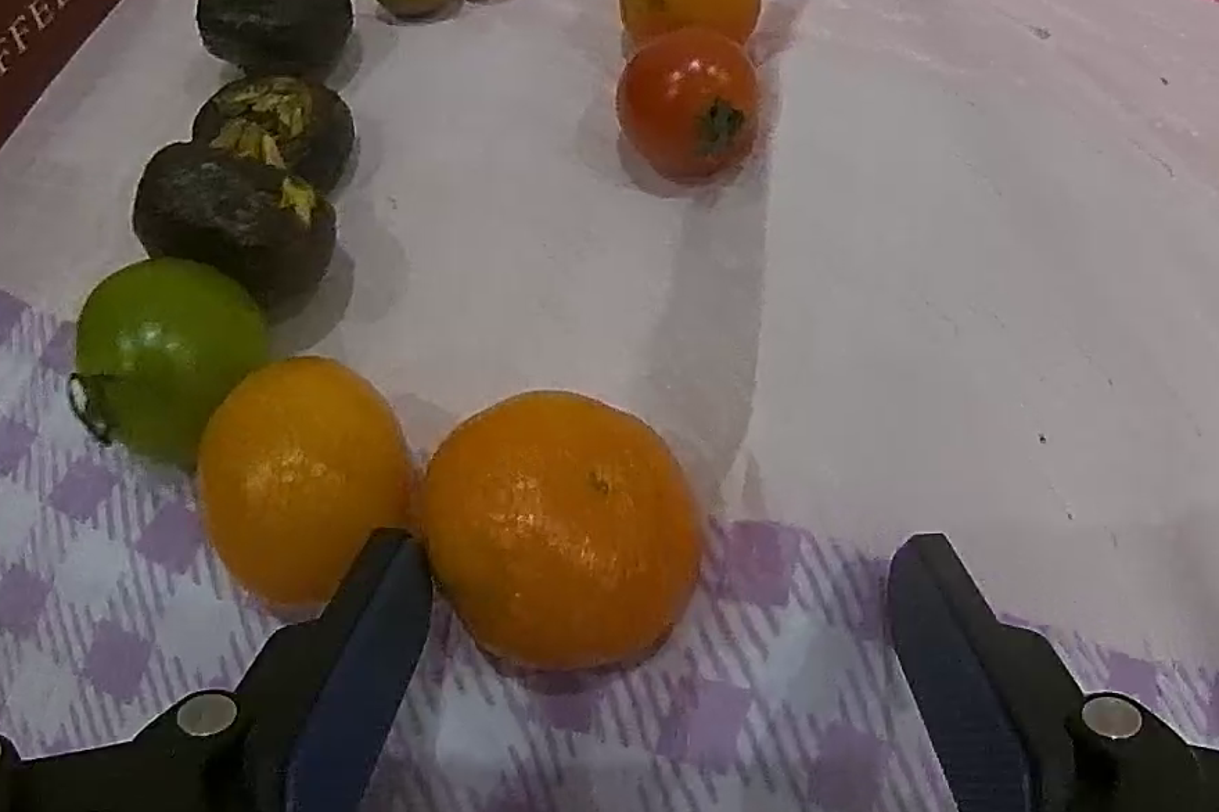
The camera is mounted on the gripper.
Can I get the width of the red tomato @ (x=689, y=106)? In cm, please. 2.9 centimeters.
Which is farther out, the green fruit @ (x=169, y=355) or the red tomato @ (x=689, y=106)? The red tomato.
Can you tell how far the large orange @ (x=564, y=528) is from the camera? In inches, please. 4.3 inches.
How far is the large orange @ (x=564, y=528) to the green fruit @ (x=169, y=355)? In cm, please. 7.1 centimeters.
